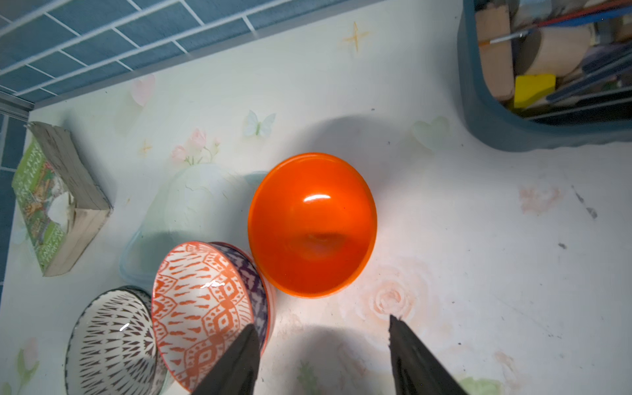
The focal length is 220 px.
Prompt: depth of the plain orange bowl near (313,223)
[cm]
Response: 23.1 cm

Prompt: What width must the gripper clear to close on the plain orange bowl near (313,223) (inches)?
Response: 4.4 in

